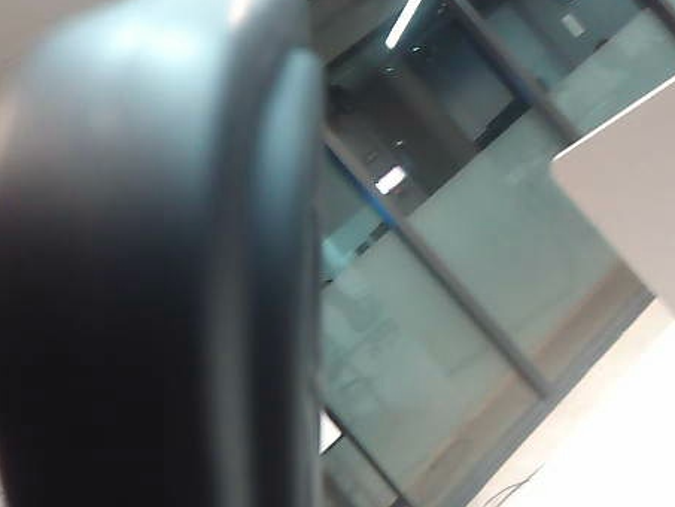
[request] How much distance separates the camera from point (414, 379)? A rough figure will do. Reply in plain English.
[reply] Point (414, 379) sits about 2.7 m away.
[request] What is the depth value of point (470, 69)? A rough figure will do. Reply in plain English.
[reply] 3.1 m from the camera.
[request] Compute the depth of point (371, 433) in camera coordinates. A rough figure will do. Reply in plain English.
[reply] Approximately 2.7 m.
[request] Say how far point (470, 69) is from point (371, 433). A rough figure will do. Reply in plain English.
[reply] Estimated: 1.7 m.
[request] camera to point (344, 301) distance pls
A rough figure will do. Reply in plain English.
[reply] Around 2.8 m.
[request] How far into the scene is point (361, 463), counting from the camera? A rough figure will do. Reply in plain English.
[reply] It's about 2.6 m away.
